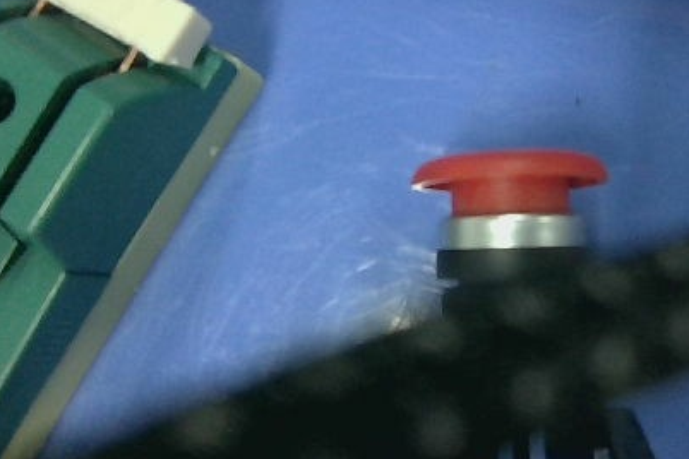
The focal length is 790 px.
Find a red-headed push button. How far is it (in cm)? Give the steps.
Location: (520, 180)
Edge pixels: (413, 186), (605, 179)
Apparent size = √((605 − 413)² + (186 − 179)²) = 192 px
Physical size ≈ 3.7 cm
Depth = focal length × physical size ÷ apparent size = 790 × 3.7 ÷ 192 = 15.2 cm
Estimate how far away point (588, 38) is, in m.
0.178
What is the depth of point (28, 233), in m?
0.138
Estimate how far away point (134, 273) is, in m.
0.172
